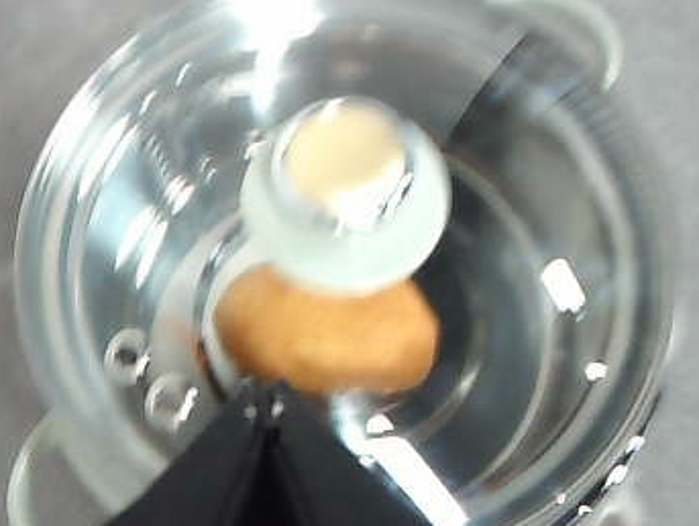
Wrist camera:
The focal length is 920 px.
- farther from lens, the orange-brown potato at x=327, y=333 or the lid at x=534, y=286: the lid
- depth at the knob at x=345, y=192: 29 cm
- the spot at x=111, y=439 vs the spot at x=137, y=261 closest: the spot at x=111, y=439
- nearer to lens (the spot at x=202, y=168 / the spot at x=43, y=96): the spot at x=202, y=168
